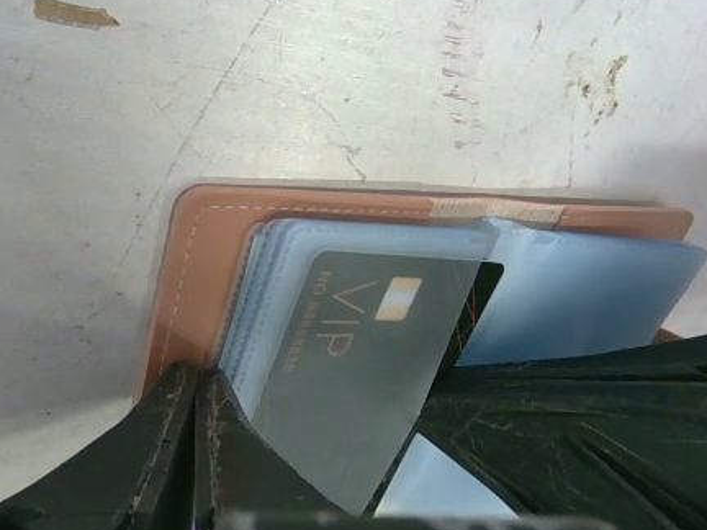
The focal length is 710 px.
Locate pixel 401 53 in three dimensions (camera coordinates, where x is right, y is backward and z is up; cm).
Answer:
(0.8, -13.8, 4.0)

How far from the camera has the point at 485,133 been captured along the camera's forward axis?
0.538 feet

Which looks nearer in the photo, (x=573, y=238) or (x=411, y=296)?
(x=411, y=296)

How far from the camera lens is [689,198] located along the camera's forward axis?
230 millimetres

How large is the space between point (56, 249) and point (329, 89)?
2.27 inches

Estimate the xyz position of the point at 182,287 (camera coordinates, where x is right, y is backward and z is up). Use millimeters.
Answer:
(-33, -135, -4)

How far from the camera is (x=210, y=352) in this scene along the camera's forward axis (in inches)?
5.78

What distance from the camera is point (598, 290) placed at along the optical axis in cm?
20.8

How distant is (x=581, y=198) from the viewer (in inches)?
7.82

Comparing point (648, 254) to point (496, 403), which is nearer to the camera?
point (496, 403)

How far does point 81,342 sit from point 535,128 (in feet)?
0.367

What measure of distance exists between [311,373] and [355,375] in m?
0.013

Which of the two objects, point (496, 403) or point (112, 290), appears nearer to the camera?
point (112, 290)

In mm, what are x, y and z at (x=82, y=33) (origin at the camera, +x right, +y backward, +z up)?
(-40, -101, 35)

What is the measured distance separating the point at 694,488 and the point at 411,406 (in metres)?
0.064

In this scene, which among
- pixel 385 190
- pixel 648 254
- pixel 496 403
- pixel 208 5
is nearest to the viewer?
pixel 208 5

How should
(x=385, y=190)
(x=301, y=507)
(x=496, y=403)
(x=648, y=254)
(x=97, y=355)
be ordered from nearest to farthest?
(x=301, y=507) < (x=97, y=355) < (x=385, y=190) < (x=496, y=403) < (x=648, y=254)

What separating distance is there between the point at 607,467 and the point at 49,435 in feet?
0.412

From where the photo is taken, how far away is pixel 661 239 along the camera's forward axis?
0.228 meters

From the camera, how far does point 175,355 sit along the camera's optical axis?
14.4 cm

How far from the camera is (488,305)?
184 millimetres

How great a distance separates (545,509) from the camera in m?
0.181

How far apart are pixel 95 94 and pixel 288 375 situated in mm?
77
